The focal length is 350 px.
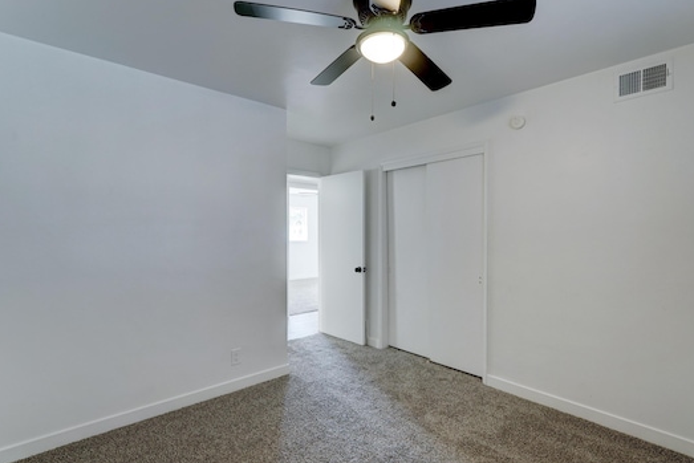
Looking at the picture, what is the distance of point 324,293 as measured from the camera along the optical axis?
461 centimetres

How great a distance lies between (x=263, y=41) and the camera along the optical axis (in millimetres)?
2134

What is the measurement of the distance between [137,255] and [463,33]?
2556mm

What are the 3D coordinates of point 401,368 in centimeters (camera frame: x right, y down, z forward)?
(54, 133, 340)

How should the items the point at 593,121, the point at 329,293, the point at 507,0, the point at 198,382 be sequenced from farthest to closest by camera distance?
the point at 329,293
the point at 198,382
the point at 593,121
the point at 507,0

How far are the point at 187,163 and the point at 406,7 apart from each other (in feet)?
6.61

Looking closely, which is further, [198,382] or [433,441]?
[198,382]

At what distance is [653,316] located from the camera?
2.13m

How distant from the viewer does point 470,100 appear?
116 inches

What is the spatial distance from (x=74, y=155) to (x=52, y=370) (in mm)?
1341

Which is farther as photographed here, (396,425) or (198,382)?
(198,382)

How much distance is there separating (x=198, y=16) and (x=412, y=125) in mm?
2267

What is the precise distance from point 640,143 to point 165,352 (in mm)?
3593

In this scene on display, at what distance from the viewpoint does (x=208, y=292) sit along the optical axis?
9.50 ft

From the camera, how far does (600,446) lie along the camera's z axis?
6.87 ft

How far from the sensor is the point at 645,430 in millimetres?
2132

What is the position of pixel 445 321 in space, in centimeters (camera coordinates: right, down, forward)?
(97, 88, 338)

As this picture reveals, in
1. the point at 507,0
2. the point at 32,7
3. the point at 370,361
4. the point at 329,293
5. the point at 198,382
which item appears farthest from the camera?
the point at 329,293

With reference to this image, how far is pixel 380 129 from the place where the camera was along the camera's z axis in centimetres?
387

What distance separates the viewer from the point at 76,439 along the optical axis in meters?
2.34

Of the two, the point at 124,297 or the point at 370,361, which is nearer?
the point at 124,297

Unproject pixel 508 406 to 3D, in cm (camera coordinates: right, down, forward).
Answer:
(124, 134, 261)

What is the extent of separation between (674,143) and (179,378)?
3.74 m
